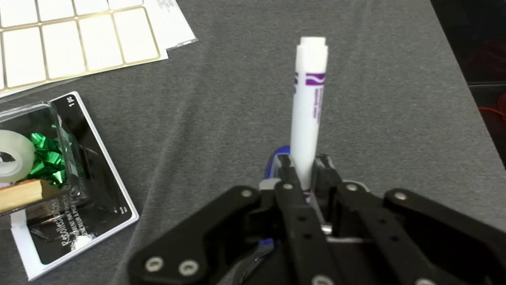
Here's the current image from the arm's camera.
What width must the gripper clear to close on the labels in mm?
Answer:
Around 48mm
